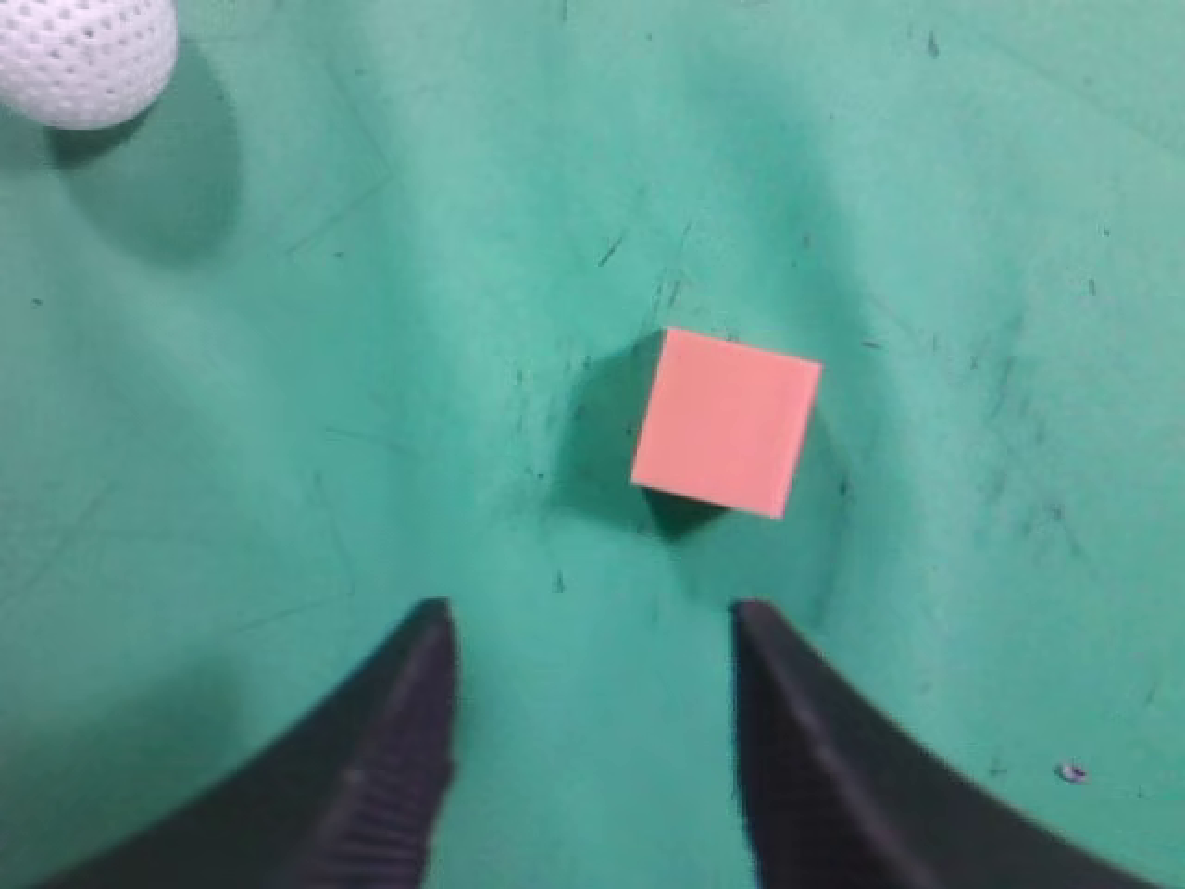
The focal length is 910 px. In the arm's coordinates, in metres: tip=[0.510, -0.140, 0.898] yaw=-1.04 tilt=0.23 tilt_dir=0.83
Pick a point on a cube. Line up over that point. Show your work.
Cube: pixel (726, 419)
Where the gripper would land: (605, 450)
Error right in the image ≈ 0.023 m
Error up in the image ≈ 0.013 m
Image right, in the arm's axes = (cos(yaw), sin(yaw)) = (cos(-1.04), sin(-1.04)) = (0.506, -0.862)
Image up, in the arm's axes = (-sin(yaw), cos(yaw)) = (0.862, 0.506)
Move = error right × image right + error up × image up = 0.023 × (0.506, -0.862) + 0.013 × (0.862, 0.506) = (0.023, -0.013) m
New position = tip + move = (0.510, -0.140) + (0.023, -0.013) = (0.533, -0.153) m
Distance to move = √(0.023² + (-0.013)²) = 0.026 m
Lined up before the move (within 0.02 m)? 0.026 ≥ 0.02, so no
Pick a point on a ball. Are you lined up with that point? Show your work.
Ball: pixel (84, 56)
Where the gripper would land: (605, 450)
Error right in the image ≈ -0.096 m
Error up in the image ≈ 0.078 m
Image right, in the arm's axes = (cos(yaw), sin(yaw)) = (cos(-1.04), sin(-1.04)) = (0.506, -0.862)
Image up, in the arm's axes = (-sin(yaw), cos(yaw)) = (0.862, 0.506)
Move = error right × image right + error up × image up = -0.096 × (0.506, -0.862) + 0.078 × (0.862, 0.506) = (0.019, 0.122) m
New position = tip + move = (0.510, -0.140) + (0.019, 0.122) = (0.529, -0.018) m
Distance to move = √(0.019² + 0.122²) = 0.123 m
Lined up (within 0.02 m)? 0.123 ≥ 0.02, so no
